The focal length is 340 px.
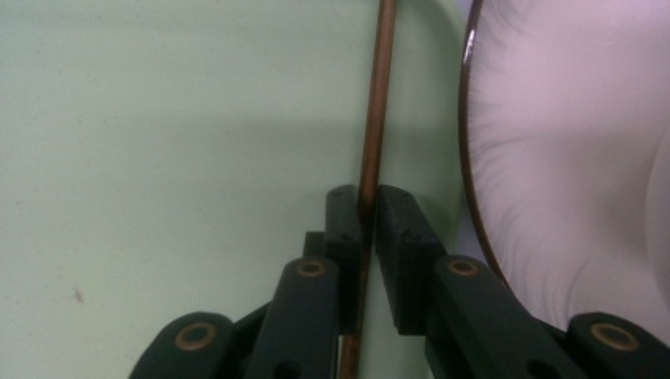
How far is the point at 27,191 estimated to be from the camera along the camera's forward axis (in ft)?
0.429

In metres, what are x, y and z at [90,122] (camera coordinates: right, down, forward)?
(-0.088, -0.024, 0.124)

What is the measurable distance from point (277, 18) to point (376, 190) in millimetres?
66

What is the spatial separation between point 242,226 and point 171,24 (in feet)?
0.244

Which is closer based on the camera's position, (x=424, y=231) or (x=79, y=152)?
(x=424, y=231)

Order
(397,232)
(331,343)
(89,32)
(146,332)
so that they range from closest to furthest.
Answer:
(331,343) → (397,232) → (89,32) → (146,332)

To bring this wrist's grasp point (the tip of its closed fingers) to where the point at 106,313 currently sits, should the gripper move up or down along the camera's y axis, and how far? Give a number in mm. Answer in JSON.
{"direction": "down", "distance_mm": 45}

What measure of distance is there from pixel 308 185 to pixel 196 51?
60mm

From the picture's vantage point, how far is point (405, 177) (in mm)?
122

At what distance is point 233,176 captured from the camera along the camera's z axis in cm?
12.6

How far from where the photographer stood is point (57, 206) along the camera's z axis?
0.131 meters

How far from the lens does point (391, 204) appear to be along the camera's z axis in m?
0.091

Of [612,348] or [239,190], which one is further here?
[239,190]

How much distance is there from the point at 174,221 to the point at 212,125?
0.132 feet

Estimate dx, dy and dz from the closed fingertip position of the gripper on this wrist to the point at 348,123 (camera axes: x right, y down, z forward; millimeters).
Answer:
(-4, -29, 5)

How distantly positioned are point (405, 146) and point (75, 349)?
162 mm

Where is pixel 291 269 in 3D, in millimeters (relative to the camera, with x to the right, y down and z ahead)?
(-8, 16, 67)

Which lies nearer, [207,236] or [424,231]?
[424,231]

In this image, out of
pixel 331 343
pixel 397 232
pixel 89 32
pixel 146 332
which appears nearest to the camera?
pixel 331 343

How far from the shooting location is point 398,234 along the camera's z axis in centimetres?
7.5

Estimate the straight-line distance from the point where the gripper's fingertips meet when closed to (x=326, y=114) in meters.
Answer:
0.036

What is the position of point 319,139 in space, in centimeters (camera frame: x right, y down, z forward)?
(-0.5, -1.8, 12.3)

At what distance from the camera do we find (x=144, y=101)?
0.121 metres

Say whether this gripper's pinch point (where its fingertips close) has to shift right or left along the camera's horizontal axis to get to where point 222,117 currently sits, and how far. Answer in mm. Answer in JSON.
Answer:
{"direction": "left", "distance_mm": 49}

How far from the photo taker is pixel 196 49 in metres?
0.117

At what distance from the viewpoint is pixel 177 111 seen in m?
0.122

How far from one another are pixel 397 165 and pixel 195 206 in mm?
76
